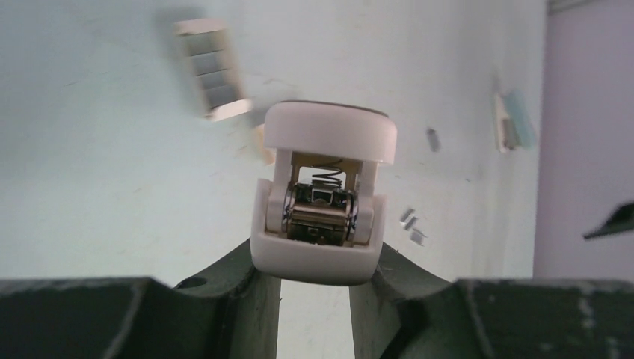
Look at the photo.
> depth of the small labelled box at (201, 33)
In metres, please.
0.202
> Wider than 0.081 m? I mean the small labelled box at (201, 33). (yes/no)
no
